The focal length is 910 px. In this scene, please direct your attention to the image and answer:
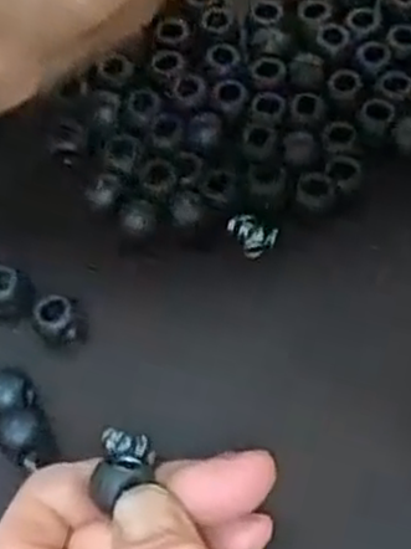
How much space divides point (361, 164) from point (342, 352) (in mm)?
63

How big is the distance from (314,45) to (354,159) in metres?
0.051

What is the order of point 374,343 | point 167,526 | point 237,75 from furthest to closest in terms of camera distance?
1. point 237,75
2. point 374,343
3. point 167,526

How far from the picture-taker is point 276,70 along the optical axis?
328 mm

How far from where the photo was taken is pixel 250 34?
337 mm

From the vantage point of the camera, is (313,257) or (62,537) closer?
(62,537)

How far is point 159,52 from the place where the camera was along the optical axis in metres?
0.336

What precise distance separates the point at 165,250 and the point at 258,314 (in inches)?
1.47

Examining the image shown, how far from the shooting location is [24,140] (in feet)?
1.032

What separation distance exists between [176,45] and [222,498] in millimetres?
180

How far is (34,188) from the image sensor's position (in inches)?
12.25

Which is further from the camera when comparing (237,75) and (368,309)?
(237,75)

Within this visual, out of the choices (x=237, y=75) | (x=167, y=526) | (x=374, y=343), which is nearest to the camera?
(x=167, y=526)

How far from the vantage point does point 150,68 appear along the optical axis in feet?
1.089

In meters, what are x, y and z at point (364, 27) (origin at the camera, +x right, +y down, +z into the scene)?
(0.057, -0.088, 0.335)

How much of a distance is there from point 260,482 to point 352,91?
157 millimetres

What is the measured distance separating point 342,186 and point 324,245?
0.020m

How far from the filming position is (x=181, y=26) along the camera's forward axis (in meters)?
0.339

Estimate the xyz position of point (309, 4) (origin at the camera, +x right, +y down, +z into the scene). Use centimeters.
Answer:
(3.8, -9.7, 34.2)

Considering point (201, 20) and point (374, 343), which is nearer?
point (374, 343)

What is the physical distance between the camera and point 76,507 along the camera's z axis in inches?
8.51

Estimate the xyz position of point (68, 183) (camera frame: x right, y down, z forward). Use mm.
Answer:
(-45, -30, 311)

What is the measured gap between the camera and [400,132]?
0.311 meters
